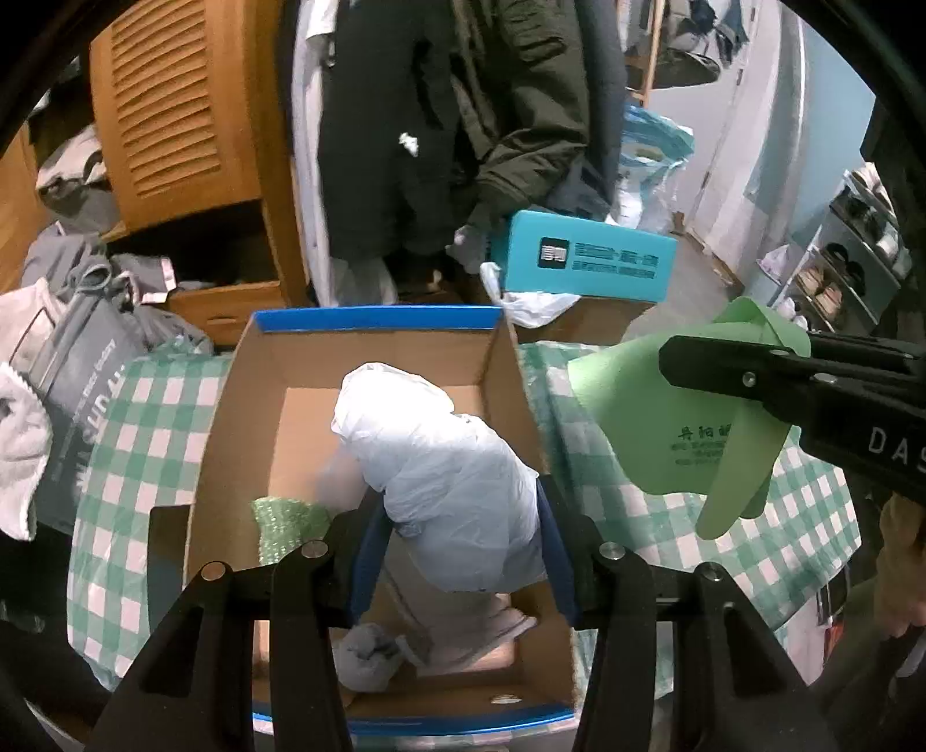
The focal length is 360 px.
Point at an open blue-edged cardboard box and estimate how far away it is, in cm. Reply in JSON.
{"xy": [377, 320], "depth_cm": 29.3}
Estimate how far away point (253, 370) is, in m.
0.275
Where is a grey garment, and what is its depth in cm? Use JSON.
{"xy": [452, 625], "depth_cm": 18.6}
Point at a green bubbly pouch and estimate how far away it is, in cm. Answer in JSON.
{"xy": [284, 521], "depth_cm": 25.6}
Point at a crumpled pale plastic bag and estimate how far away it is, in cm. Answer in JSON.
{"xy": [446, 463], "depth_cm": 9.3}
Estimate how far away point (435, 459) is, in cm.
9.2
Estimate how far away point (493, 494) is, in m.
0.094
